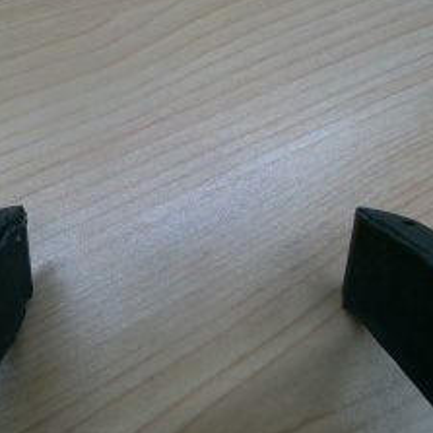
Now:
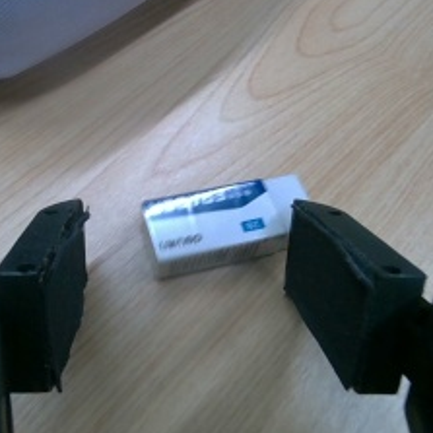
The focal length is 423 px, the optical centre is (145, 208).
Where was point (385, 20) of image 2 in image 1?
out of view
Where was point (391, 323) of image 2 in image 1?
on the gripper
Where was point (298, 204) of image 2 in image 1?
on the gripper
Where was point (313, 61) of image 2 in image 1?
out of view
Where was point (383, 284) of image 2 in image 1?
on the gripper
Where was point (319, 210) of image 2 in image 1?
on the gripper
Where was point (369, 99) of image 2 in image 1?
out of view
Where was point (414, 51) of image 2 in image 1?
out of view
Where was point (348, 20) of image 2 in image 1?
out of view
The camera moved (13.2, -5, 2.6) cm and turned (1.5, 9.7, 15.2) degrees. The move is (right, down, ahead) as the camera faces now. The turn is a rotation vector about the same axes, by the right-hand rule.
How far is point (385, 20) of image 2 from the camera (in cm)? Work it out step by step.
Match in image 1: out of view, so can't triangulate
Depth by eye ≈ 16.5 cm
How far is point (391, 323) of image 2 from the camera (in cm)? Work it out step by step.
Match in image 1: it moves with the camera, so can't triangulate
Depth by eye ≈ 6.6 cm
